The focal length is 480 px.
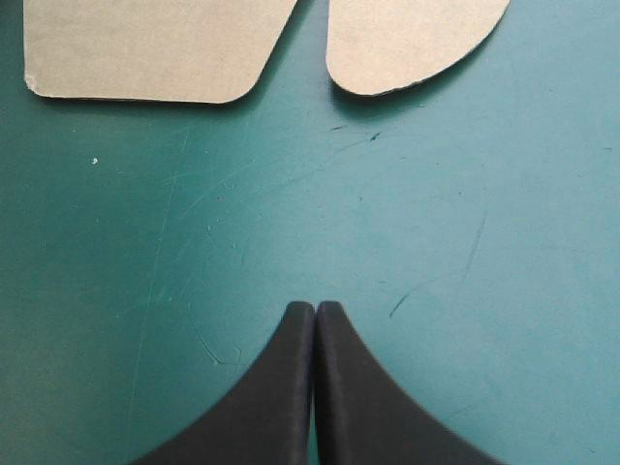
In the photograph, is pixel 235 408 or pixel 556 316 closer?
pixel 235 408

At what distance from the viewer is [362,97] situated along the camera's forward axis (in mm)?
233

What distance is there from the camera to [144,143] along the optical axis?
23.6cm

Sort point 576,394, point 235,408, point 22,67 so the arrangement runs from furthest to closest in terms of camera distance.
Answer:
point 22,67
point 576,394
point 235,408

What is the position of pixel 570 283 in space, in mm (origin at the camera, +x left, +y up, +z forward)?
(-107, -30, 197)

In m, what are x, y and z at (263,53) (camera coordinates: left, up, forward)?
(0.023, 0.079, 0.242)

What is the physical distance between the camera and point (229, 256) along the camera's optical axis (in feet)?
0.704

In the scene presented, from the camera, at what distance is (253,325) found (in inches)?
8.06

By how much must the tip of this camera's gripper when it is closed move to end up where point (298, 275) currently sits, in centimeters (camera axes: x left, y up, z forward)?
(0.6, 0.3, 8.7)

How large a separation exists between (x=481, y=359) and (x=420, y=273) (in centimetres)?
4.1

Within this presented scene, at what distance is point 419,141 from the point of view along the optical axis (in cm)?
22.2

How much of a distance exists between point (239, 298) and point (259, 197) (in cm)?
4.7

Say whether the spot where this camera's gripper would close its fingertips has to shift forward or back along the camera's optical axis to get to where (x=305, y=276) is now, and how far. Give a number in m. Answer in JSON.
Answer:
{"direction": "forward", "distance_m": 0.086}

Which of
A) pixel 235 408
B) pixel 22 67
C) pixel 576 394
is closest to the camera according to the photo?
pixel 235 408

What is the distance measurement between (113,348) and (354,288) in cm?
10.6

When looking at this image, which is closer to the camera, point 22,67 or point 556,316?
point 556,316

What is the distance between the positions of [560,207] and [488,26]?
9.5 cm

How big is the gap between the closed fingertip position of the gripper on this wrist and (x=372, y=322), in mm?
83

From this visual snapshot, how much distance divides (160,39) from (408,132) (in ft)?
0.452

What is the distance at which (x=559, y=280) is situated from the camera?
0.649 ft

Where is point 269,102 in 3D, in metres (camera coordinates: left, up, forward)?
(0.019, 0.053, 0.236)

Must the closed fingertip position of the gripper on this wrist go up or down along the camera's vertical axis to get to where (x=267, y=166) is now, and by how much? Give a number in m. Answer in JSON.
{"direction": "up", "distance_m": 0.053}

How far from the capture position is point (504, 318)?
0.196 m

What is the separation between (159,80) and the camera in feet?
0.802

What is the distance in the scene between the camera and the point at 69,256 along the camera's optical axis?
0.728 feet

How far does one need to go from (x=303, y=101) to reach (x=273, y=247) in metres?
0.074

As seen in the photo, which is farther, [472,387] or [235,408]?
[472,387]
